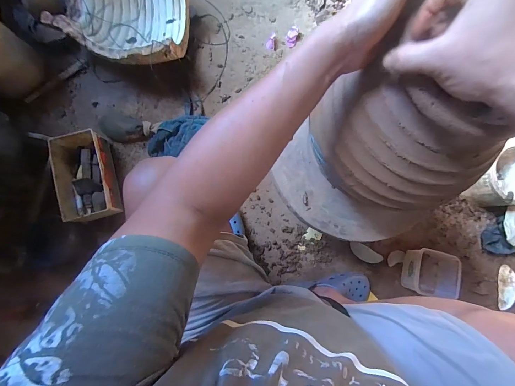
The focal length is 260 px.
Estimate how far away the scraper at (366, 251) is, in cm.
82.6
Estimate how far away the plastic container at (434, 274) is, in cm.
79.9
